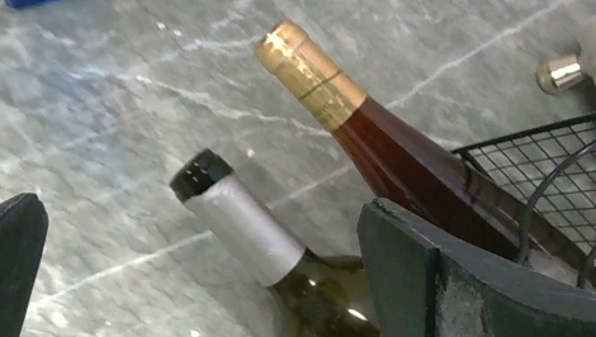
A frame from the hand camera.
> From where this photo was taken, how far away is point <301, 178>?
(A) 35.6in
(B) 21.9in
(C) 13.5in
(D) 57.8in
C
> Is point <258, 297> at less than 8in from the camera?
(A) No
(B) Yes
A
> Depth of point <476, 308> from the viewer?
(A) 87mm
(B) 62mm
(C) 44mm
A
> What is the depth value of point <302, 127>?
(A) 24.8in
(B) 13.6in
B
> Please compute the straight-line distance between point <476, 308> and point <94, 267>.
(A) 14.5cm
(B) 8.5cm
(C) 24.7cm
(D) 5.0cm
C
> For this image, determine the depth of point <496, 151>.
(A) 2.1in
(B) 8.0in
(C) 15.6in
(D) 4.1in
C
